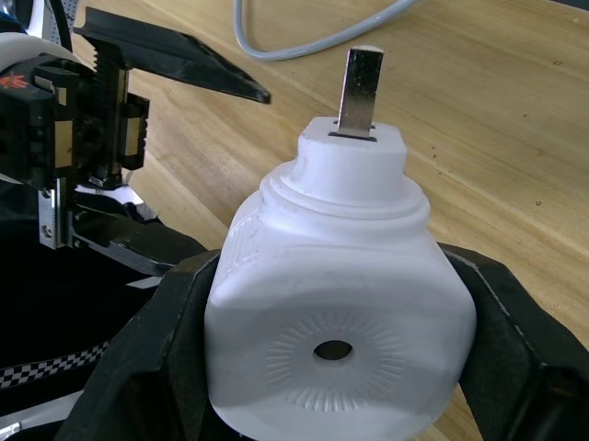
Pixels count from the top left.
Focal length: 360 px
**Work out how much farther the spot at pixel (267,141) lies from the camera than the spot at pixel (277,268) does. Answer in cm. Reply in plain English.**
In this image, the spot at pixel (267,141) is behind the spot at pixel (277,268) by roughly 21.2 cm.

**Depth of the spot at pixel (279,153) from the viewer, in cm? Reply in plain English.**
Looking through the camera, the spot at pixel (279,153) is about 27.0 cm away.

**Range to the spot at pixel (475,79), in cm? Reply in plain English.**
Seen from the camera, the spot at pixel (475,79) lies at a depth of 19.8 cm.

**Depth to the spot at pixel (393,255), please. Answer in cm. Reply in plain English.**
The spot at pixel (393,255) appears at a camera distance of 6.6 cm.

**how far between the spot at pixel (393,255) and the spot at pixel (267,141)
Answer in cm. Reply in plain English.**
The segment joining the spot at pixel (393,255) and the spot at pixel (267,141) has a length of 22.4 cm.

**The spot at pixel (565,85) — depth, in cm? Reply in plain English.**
The spot at pixel (565,85) sits 17.6 cm from the camera.

